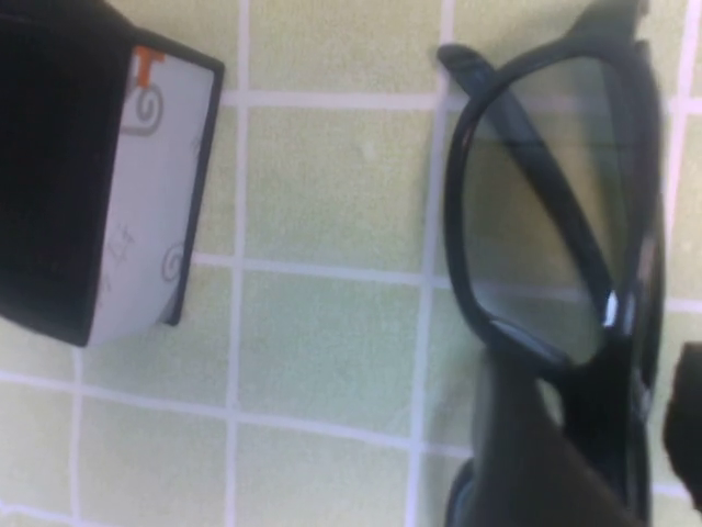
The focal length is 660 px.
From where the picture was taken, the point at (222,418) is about 170 mm away.
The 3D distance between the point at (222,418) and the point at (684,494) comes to 108 mm.
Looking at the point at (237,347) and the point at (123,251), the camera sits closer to the point at (123,251).
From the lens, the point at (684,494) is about 140 mm away.
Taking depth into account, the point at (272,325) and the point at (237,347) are 11 mm apart.
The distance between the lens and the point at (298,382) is 163 mm.
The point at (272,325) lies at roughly 163 mm from the camera.
